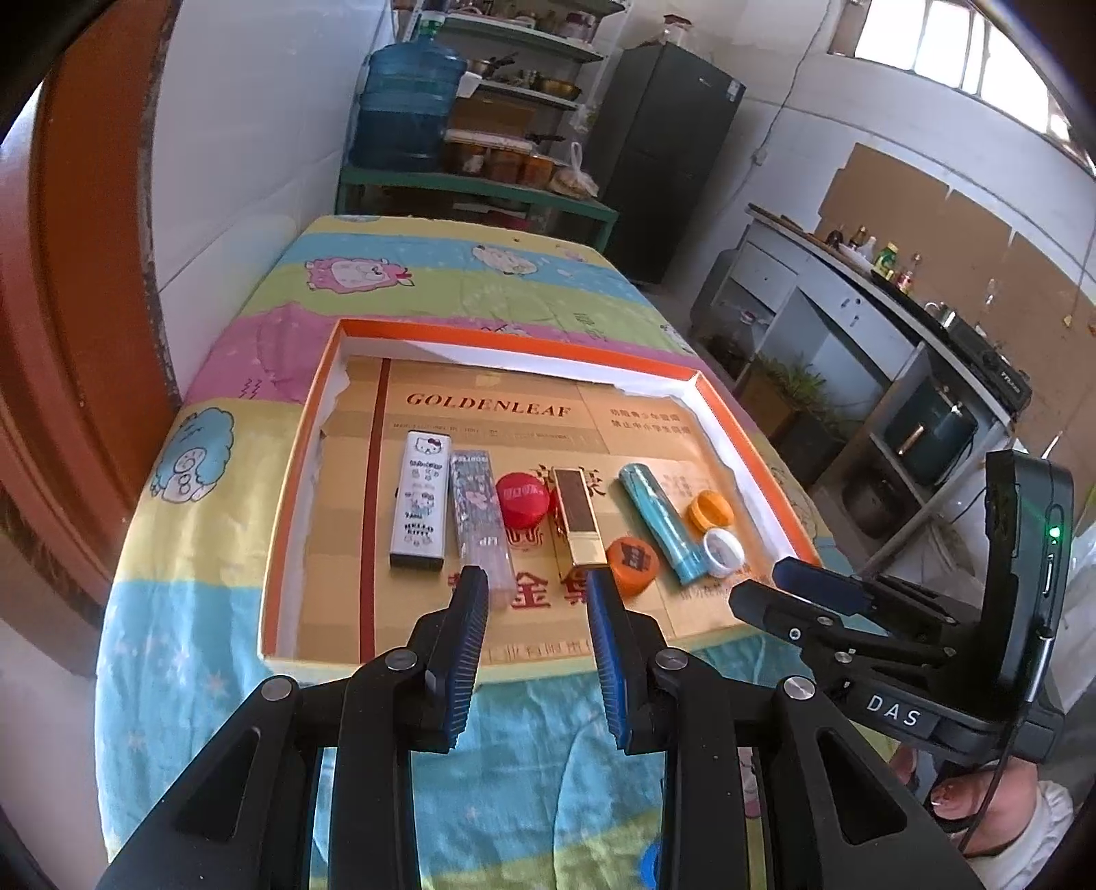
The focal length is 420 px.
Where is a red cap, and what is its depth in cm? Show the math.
Position in the image: (522, 496)
Edge pixels: (518, 472), (530, 527)
Apparent size = √((530 − 518)² + (527 − 472)²) = 56 px
True size ≈ 3.0 cm
Distance from the camera = focal length × true size / apparent size = 420 × 3.0 / 56 = 22.5 cm
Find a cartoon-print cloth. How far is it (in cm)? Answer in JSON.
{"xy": [565, 810], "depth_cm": 12.8}
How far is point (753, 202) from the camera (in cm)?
173.2
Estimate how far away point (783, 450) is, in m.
1.28
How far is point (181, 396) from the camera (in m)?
0.21
